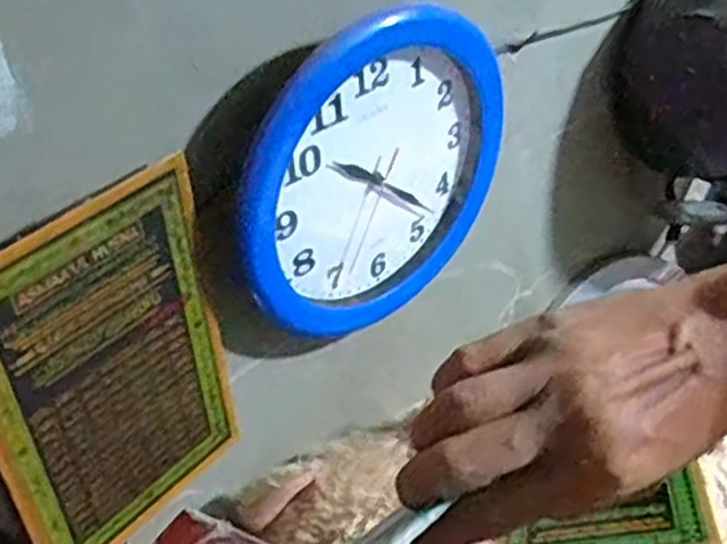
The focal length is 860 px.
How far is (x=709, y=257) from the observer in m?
1.155

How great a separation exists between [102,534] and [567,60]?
0.634 m

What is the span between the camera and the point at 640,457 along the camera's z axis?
0.281 metres

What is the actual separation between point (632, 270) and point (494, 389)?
0.907 meters

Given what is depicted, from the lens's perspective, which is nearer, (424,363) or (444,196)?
(444,196)

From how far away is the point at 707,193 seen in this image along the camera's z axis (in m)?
1.027

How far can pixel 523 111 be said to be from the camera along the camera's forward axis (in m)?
0.891

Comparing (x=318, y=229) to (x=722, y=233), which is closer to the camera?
(x=318, y=229)

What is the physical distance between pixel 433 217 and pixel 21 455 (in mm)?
416

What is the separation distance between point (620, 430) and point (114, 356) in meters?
0.422

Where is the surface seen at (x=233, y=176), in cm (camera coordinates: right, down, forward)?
(-9.6, -7.0, 63.3)

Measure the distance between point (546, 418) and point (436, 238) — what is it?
549mm

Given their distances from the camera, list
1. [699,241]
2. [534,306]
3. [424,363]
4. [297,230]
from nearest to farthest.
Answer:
[297,230], [424,363], [534,306], [699,241]

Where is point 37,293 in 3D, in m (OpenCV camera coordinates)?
(-0.205, 0.013, 0.536)

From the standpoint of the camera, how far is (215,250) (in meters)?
0.658

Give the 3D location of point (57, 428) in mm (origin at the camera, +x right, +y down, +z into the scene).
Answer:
(-213, 109, 593)

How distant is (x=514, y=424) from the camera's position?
0.279m

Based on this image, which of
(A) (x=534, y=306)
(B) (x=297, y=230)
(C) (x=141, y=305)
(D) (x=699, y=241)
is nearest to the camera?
(C) (x=141, y=305)

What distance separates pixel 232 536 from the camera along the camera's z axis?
409mm

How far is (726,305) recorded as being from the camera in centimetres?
30.9

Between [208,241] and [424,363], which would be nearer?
[208,241]

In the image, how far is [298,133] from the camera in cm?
64.1

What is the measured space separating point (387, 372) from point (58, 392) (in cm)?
38.6
